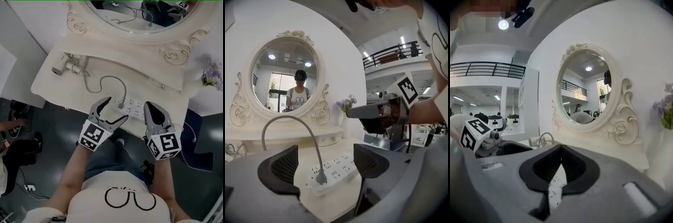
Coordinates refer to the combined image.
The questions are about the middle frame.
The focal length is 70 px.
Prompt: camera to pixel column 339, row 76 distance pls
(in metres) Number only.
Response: 0.595

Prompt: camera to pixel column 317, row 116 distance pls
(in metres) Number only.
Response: 0.443

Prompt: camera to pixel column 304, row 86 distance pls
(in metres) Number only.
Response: 0.403

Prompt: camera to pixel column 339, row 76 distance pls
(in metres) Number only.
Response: 0.598

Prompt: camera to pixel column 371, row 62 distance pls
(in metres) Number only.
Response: 2.816

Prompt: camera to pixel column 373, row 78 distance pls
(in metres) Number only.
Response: 2.829

